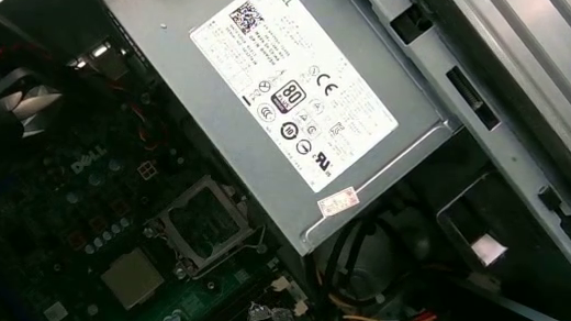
> Pulling a blind down over this picture from the top, which disappears first: the socket or the cpu?
The socket
> If the cpu swapped spots with whatever lies at the centre of the frame, would the centre item head left or right?
Left
> Where should a highlight box go to cover the cpu, left or right?
Left
